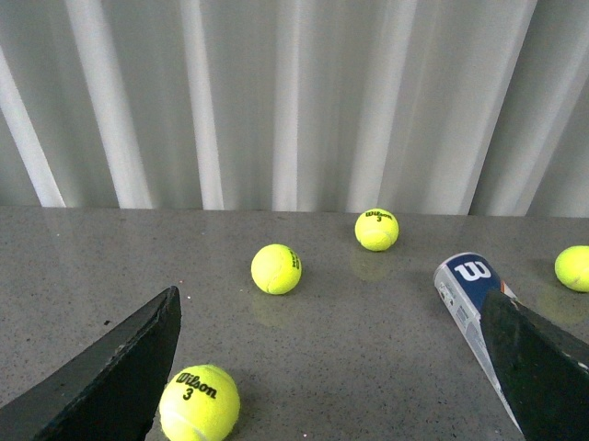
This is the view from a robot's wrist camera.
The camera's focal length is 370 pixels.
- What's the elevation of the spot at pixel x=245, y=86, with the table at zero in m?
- 0.225m.
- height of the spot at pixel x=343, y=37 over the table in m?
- 0.304m.
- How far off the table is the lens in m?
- 0.340m.
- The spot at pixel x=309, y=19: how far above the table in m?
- 0.327m.
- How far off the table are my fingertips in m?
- 0.270m.
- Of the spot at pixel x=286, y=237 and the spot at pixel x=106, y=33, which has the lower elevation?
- The spot at pixel x=286, y=237.
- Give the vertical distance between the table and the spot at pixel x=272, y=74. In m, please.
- 0.246m.
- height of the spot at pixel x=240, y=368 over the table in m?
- 0.000m.
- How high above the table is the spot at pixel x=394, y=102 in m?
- 0.215m.
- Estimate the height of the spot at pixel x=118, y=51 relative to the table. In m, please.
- 0.271m.
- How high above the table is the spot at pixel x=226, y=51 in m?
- 0.277m.
